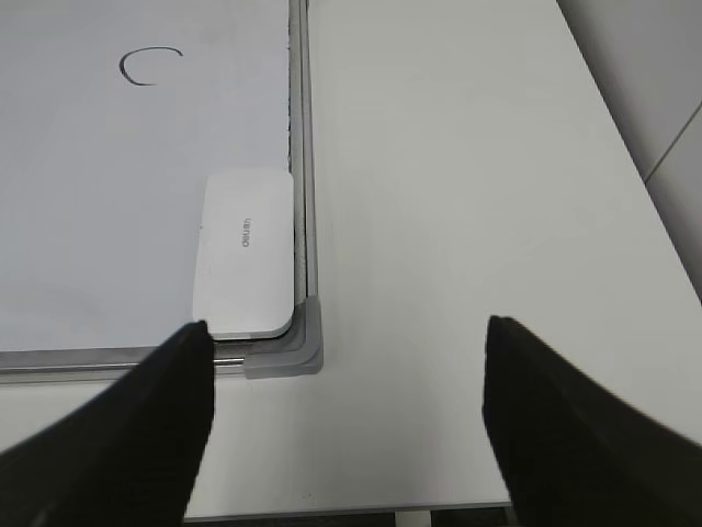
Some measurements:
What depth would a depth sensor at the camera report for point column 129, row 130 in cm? 44.8 centimetres
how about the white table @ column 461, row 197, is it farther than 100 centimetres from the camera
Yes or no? no
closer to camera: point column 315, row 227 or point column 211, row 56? point column 315, row 227
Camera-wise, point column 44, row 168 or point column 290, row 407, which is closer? point column 290, row 407
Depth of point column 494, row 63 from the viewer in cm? 53.2 centimetres
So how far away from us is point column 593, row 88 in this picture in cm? 51.8 centimetres
